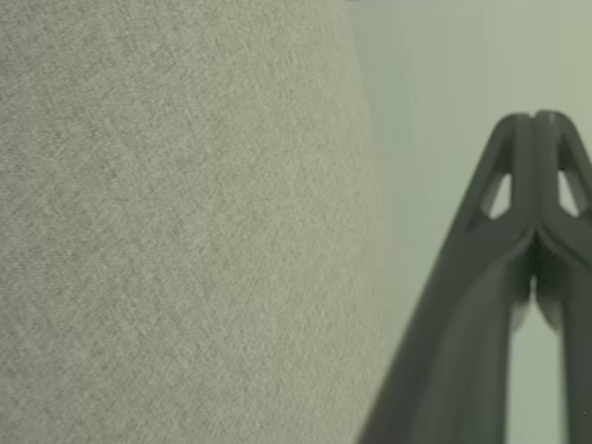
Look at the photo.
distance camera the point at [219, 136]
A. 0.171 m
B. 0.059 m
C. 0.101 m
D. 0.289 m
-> D.
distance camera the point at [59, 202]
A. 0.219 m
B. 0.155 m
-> A.
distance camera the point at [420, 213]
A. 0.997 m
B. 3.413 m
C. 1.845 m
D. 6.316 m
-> A.
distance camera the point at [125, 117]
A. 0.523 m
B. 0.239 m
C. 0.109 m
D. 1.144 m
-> B.
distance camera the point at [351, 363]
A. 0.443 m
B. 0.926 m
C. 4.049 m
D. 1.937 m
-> A.
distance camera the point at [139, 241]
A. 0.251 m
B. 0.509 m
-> A.
